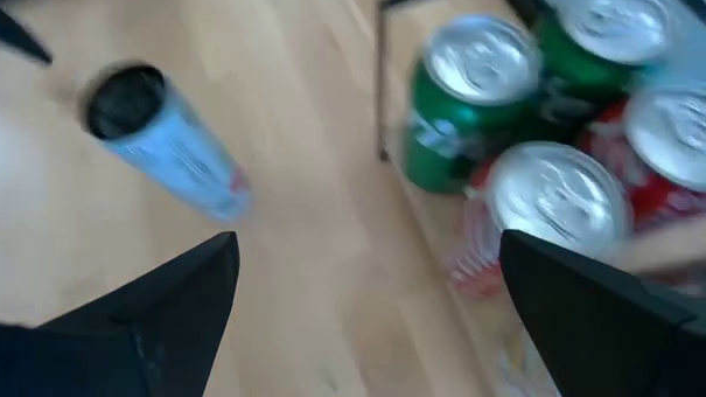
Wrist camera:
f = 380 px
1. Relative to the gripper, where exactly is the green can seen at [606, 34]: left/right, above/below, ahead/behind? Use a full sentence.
Along the gripper's own axes, the green can seen at [606, 34] is offset from the fingertips by 126 mm to the right, 60 mm up and 107 mm forward.
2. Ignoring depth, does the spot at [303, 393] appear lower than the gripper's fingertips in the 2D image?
Yes.
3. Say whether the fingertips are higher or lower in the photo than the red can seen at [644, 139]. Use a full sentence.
The fingertips are lower in the photo.
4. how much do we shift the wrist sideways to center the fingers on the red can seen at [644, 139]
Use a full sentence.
The off-center distance of the red can seen at [644, 139] from the gripper centerline is 127 mm to the right.
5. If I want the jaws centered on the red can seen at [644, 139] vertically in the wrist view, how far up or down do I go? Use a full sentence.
The tool-frame vertical offset from the gripper line to the red can seen at [644, 139] comes out to 17 mm up.
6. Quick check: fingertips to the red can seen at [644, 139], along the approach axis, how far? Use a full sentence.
Counting only the direction the gripper points, the red can seen at [644, 139] is ahead of the jaw tips by 67 mm.
